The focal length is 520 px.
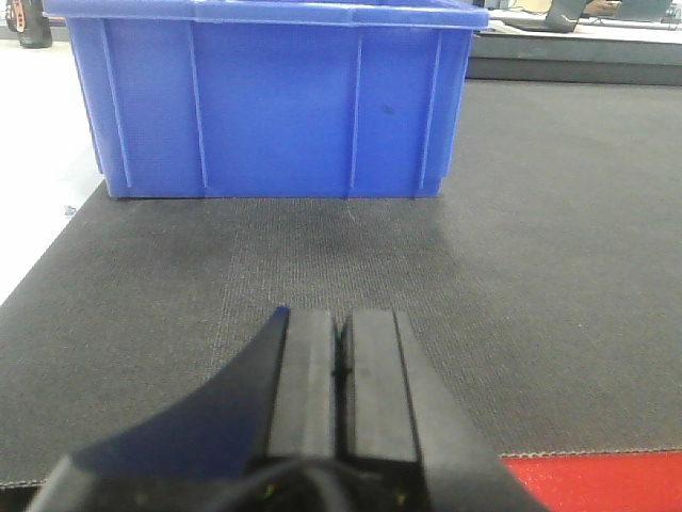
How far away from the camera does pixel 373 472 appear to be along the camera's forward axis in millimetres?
75

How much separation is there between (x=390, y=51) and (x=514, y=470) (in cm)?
32.9

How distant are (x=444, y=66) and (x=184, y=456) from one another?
43.8 centimetres

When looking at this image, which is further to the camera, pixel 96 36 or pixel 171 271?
pixel 96 36

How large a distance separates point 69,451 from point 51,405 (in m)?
0.034

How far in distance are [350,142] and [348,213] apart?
2.56 inches

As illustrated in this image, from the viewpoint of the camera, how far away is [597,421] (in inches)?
10.62

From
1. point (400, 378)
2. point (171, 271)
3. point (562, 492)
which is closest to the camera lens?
point (400, 378)

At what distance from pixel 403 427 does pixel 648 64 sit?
3.990 feet

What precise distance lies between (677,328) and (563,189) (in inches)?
9.28

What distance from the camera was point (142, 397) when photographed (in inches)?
10.66

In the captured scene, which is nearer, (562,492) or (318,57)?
(562,492)

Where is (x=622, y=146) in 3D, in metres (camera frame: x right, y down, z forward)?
(0.386, -0.112, 0.695)

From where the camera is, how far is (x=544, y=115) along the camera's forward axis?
818 millimetres

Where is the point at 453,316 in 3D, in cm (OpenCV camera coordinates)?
(8.1, 5.5, 34.4)

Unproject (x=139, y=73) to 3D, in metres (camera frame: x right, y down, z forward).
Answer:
(-0.155, -0.130, 0.434)

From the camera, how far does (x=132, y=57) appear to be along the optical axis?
427 mm

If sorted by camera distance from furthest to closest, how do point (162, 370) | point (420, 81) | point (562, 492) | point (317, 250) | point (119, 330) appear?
point (420, 81), point (317, 250), point (119, 330), point (162, 370), point (562, 492)

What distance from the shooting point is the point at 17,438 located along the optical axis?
24.5 cm

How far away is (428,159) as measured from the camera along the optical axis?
1.618ft

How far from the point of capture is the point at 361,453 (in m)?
0.075

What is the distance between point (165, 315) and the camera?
0.332 m

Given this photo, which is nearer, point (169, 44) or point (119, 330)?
point (119, 330)
